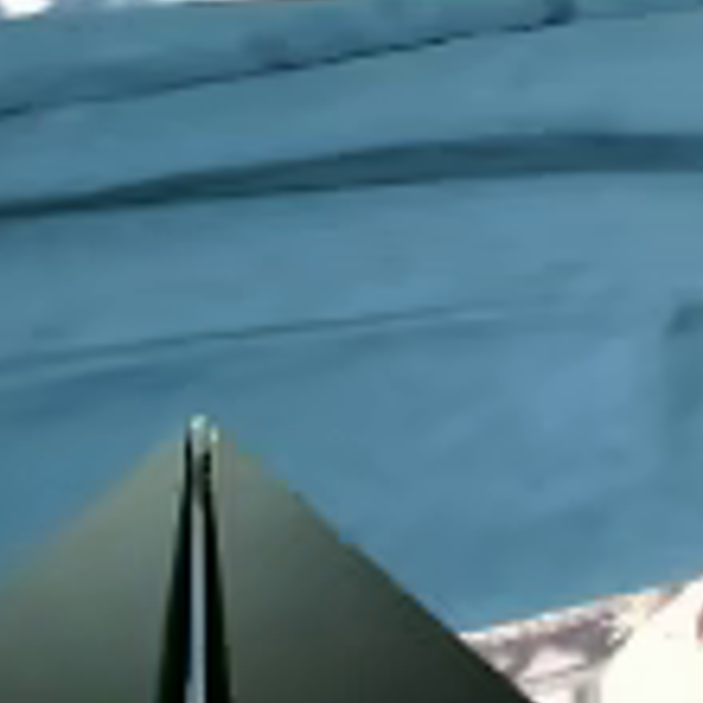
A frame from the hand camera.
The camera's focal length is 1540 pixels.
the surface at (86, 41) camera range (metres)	0.307
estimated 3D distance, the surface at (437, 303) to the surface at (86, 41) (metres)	0.110
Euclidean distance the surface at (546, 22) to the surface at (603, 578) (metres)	0.156
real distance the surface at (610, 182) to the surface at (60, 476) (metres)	0.147
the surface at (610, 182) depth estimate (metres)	0.373
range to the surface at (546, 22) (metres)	0.355
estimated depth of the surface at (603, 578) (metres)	0.427
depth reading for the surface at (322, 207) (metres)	0.339
